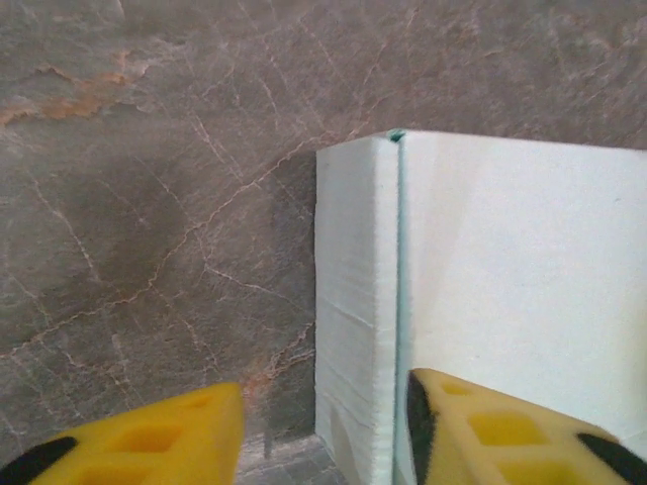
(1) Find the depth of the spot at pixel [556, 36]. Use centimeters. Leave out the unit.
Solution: 17.7
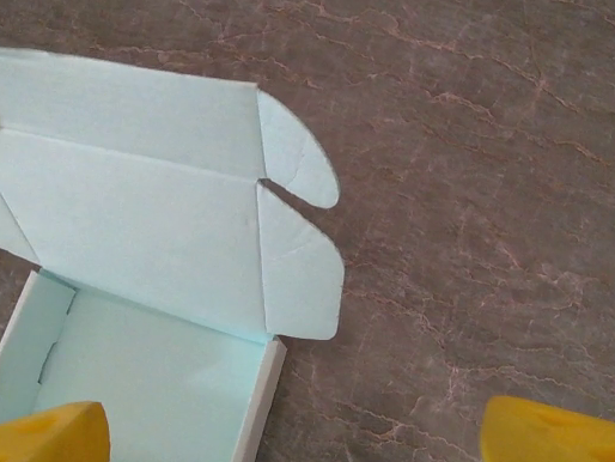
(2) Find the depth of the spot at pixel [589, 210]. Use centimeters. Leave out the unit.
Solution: 28.7
